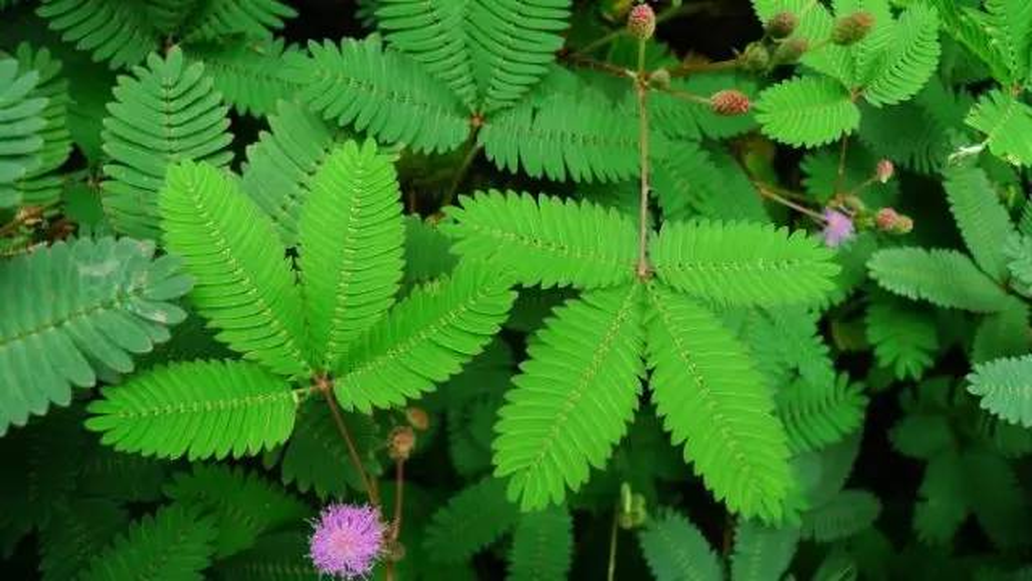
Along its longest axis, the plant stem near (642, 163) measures 5.4 centimeters.
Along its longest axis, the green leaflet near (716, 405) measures 4.9 centimeters.
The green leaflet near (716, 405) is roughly 2.0 centimeters across.
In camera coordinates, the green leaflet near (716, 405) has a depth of 23.9 centimeters.
